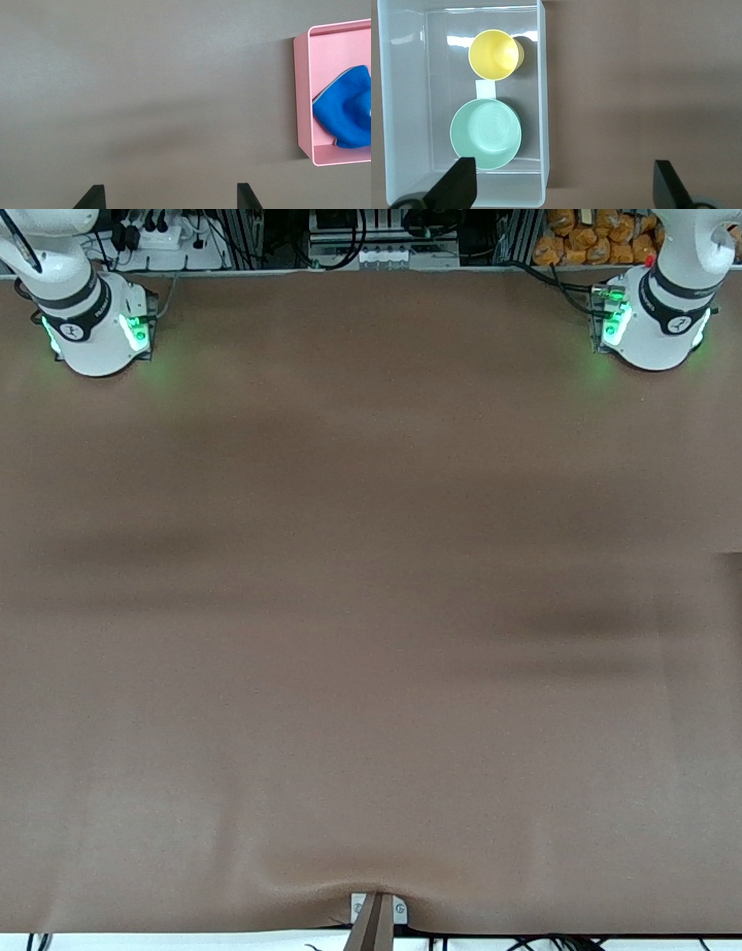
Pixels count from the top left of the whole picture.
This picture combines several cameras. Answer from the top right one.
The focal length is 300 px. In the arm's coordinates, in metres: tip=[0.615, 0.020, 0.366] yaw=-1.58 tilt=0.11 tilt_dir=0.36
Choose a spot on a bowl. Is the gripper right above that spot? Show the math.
Bowl: pixel (486, 132)
Spot straight below the gripper: (588, 100)
Offset right in the picture ≈ -0.184 m
Offset up in the picture ≈ -0.056 m
Picture right, in the arm's axes = (cos(yaw), sin(yaw)) = (cos(-1.58), sin(-1.58)) = (-0.009, -1.000)
Picture up, in the arm's axes = (-sin(yaw), cos(yaw)) = (1.000, -0.009)
Move = offset right × picture right + offset up × picture up = -0.184 × (-0.009, -1.000) + (-0.056) × (1.000, -0.009) = (-0.054, 0.185) m
Target = tip + move = (0.615, 0.020) + (-0.054, 0.185) = (0.561, 0.205) m
Distance to move = √((-0.054)² + 0.185²) = 0.193 m
Lined up (within 0.02 m)? 0.193 ≥ 0.02, so no
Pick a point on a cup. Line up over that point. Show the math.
Cup: pixel (494, 54)
Spot straight below the gripper: (588, 100)
Offset right in the picture ≈ -0.162 m
Offset up in the picture ≈ 0.085 m
Picture right, in the arm's axes = (cos(yaw), sin(yaw)) = (cos(-1.58), sin(-1.58)) = (-0.009, -1.000)
Picture up, in the arm's axes = (-sin(yaw), cos(yaw)) = (1.000, -0.009)
Move = offset right × picture right + offset up × picture up = -0.162 × (-0.009, -1.000) + 0.085 × (1.000, -0.009) = (0.086, 0.161) m
Target = tip + move = (0.615, 0.020) + (0.086, 0.161) = (0.701, 0.181) m
Distance to move = √(0.086² + 0.161²) = 0.183 m
Lined up to begin with (within 0.02 m)? 0.183 ≥ 0.02, so no
